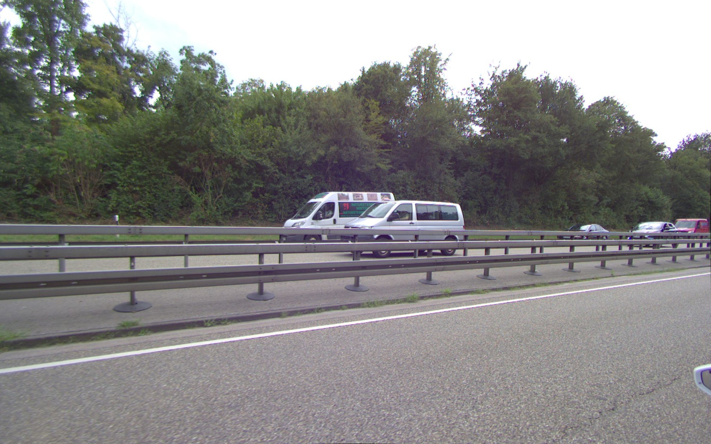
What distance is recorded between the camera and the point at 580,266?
12132 millimetres

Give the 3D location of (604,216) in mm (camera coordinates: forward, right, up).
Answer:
(49077, 33189, 1031)

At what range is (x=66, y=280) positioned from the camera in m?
4.96

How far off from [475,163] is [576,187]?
754 inches

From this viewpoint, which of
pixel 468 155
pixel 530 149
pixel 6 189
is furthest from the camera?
pixel 468 155

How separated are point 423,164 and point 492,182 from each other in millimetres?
8548

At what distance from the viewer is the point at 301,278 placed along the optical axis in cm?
755

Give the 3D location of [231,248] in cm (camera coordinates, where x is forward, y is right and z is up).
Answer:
(622, -216, -39)

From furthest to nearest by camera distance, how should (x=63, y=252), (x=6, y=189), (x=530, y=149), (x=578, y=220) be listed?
(x=578, y=220) → (x=530, y=149) → (x=6, y=189) → (x=63, y=252)

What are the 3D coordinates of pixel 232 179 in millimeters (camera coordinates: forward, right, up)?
(23715, -8189, 2843)

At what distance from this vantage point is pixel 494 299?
7.19 m

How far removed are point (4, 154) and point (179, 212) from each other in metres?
8.09

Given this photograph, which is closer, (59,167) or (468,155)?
(59,167)

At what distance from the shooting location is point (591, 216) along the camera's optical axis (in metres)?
46.5

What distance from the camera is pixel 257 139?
22913mm

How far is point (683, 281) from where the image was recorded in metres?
10.1

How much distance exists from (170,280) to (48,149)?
18.2 meters

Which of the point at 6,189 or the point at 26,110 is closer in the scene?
the point at 6,189

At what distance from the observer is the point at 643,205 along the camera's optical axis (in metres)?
54.8

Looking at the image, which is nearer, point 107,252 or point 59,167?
point 107,252

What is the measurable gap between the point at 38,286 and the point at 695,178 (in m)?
81.7

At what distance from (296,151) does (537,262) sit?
54.9 ft

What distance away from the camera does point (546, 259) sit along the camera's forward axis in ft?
34.4
